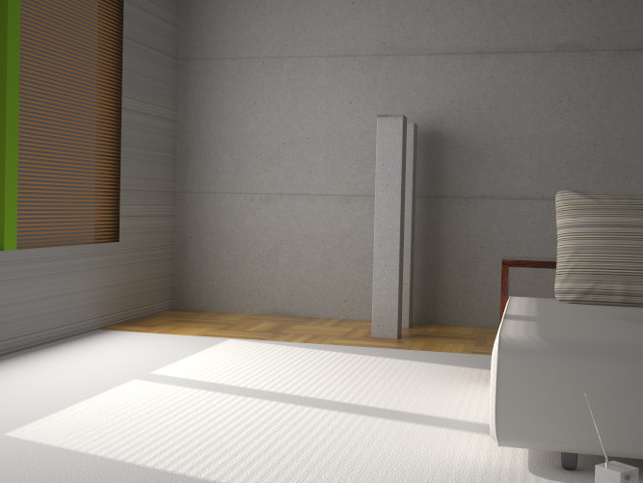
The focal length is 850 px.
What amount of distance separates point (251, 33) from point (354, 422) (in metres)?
4.64

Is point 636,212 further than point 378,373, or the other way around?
point 378,373

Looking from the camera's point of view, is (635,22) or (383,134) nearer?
(383,134)

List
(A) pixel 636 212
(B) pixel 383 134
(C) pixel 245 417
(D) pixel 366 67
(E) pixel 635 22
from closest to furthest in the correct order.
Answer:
(C) pixel 245 417 < (A) pixel 636 212 < (B) pixel 383 134 < (E) pixel 635 22 < (D) pixel 366 67

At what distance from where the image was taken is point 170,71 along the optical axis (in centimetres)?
765

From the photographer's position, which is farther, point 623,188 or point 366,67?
point 366,67

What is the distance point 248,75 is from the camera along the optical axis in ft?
25.1

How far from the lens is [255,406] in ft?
13.8

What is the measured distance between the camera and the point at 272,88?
7602 millimetres

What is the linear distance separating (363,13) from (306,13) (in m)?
0.52

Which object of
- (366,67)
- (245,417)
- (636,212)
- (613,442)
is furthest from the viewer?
(366,67)

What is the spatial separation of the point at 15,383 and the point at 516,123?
4.47 metres

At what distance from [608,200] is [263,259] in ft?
12.2

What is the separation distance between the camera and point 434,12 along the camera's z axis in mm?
7229

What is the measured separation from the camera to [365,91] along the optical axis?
7398 mm

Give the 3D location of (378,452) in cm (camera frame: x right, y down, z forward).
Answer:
(23, 86, 348)

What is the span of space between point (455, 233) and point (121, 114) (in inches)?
116

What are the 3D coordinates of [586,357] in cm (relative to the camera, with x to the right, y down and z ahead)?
(99, 43, 319)

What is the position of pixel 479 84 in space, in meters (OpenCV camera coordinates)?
(1.33, -1.33, 7.16)

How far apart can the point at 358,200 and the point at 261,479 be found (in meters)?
4.55

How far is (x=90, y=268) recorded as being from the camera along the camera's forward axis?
640 cm

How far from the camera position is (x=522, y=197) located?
711 centimetres

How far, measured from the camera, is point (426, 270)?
24.0 ft
